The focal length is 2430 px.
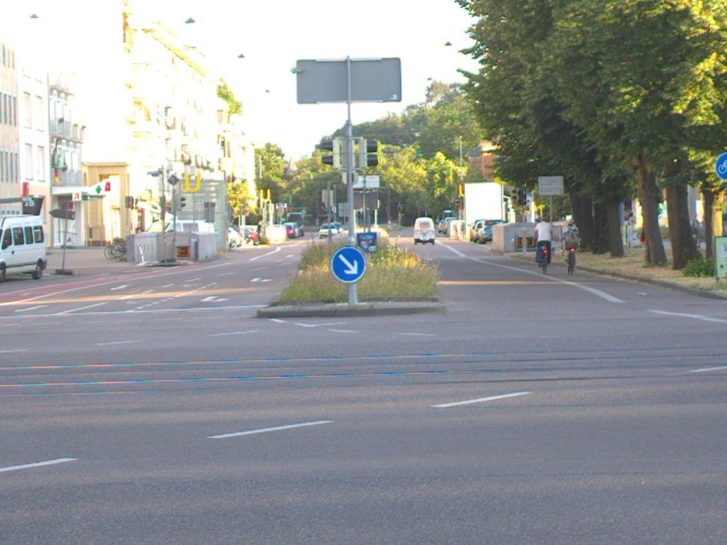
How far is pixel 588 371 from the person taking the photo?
78.3 feet

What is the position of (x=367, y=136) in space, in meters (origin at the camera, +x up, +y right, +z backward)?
(2.55, 0.09, -46.21)

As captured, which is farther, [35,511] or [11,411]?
[11,411]

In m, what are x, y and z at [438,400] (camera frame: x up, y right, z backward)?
(-1.06, 0.63, -20.41)

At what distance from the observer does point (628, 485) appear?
14.5m

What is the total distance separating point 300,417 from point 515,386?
10.7 ft

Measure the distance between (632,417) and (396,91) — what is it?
27759mm

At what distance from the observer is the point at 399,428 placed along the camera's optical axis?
18.2 m

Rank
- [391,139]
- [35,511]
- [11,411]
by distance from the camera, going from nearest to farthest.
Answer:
[35,511] → [11,411] → [391,139]

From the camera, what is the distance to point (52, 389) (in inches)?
913

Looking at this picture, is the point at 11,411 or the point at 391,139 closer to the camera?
the point at 11,411

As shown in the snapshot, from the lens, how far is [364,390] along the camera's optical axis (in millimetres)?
22008

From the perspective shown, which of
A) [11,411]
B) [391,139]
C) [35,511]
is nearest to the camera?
[35,511]

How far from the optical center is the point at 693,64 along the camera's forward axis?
57705 mm

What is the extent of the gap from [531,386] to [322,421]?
3.44 m

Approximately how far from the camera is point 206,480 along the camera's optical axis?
1494 cm

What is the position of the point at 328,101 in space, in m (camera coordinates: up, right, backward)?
(3.22, -0.65, -46.19)

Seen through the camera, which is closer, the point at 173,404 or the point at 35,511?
the point at 35,511

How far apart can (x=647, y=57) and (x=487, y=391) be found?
130 ft

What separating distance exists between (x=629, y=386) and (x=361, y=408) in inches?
119

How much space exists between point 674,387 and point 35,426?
5844mm

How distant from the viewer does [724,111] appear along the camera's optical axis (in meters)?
57.7

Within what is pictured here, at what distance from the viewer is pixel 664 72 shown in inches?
2343
